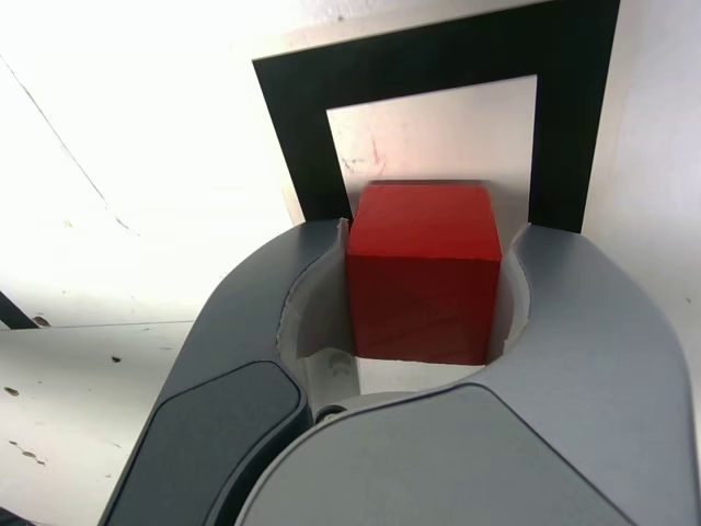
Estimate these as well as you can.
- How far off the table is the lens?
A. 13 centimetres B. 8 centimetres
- A
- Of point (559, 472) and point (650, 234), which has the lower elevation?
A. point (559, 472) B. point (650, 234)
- B
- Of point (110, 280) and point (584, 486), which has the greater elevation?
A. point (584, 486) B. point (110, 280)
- A
